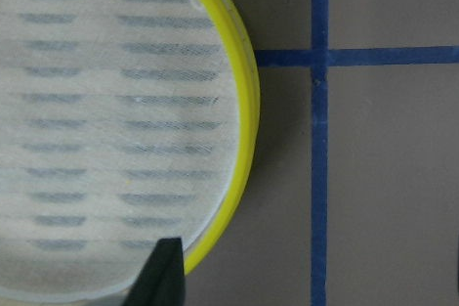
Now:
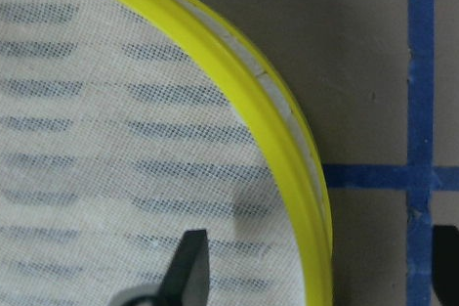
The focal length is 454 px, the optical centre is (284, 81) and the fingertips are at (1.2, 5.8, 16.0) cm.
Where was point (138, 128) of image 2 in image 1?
[124, 20]
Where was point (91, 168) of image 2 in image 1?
[91, 49]
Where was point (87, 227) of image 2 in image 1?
[88, 91]
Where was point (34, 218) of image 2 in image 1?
[49, 86]
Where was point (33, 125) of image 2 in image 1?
[47, 19]
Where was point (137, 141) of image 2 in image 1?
[123, 29]
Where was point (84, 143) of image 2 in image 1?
[85, 31]
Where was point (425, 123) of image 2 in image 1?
[323, 19]
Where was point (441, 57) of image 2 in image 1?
out of view
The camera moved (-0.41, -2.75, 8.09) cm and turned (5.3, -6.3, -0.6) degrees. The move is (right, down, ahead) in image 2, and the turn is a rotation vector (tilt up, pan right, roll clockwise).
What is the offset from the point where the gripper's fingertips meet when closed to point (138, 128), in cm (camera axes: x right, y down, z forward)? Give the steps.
Same point in image 1: (124, 20)
Lens distortion: small
Corrected for the turn = (124, 20) rotated by (-5.3, 6.3, 0.6) degrees = (180, 62)
Disparity in y = 62 - 128 = -66 px
Pixels from centre = 62 - 81 = -19 px
Depth = (focal length × move down - pixels from centre × move ahead) / disparity = (454 × (-2.75) - (-19) × 8.09) / (-66) = (-1248.5 - (-153.71)) / (-66) = -1094.79 / (-66) = 16.6 cm
Right of the camera = (x - centre x) × depth / focal length = (138 - 284) × 16.6 / 454 = -5.3 cm
Down from the camera = (y - centre y) × depth / focal length = (128 - 81) × 16.6 / 454 = 1.7 cm
Offset = (right, down, depth) - fingertips = (-5.3, 1.7, 16.6) - (1.2, 5.8, 16.0) = (-6.5, -4.1, 0.6) cm
Would the fingertips close on that exact spot? no
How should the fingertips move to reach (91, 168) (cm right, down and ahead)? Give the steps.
Same point in image 1: (91, 49)
Lens distortion: small
Corrected for the turn = (91, 49) rotated by (-5.3, 6.3, 0.6) degrees = (148, 90)
Disparity in y = 90 - 168 = -78 px
Pixels from centre = 90 - 81 = 9 px
Depth = (focal length × move down - pixels from centre × move ahead) / disparity = (454 × (-2.75) - 9 × 8.09) / (-78) = (-1248.5 - 72.81) / (-78) = -1321.31 / (-78) = 16.9 cm
Right of the camera = (x - centre x) × depth / focal length = (91 - 284) × 16.9 / 454 = -7.2 cm
Down from the camera = (y - centre y) × depth / focal length = (168 - 81) × 16.9 / 454 = 3.2 cm
Offset = (right, down, depth) - fingertips = (-7.2, 3.2, 16.9) - (1.2, 5.8, 16.0) = (-8.4, -2.6, 0.9) cm
Would the fingertips close on that exact spot? no
